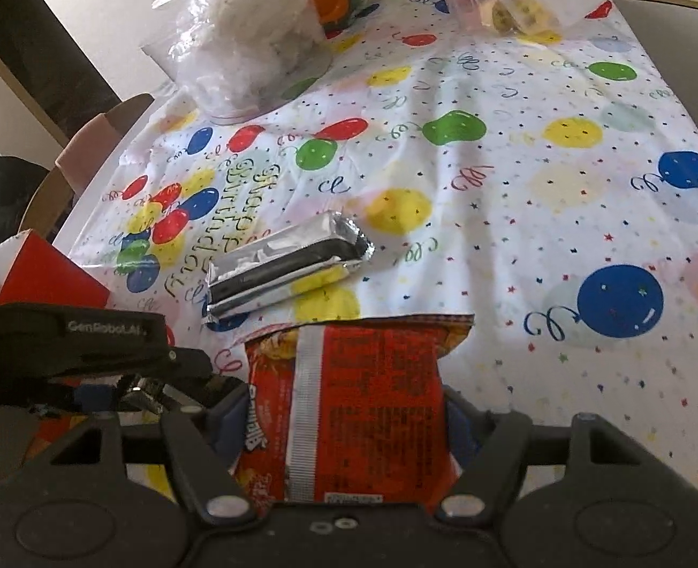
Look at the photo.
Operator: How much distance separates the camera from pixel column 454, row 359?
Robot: Roughly 19.5 cm.
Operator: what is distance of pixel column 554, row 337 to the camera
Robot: That's 18.1 cm.
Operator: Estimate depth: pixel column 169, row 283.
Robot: Pixel column 169, row 283 sits about 31.6 cm away.
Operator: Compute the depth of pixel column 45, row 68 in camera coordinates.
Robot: About 198.5 cm.
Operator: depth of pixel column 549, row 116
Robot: Around 26.5 cm.
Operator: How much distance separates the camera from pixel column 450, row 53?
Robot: About 36.2 cm from the camera.
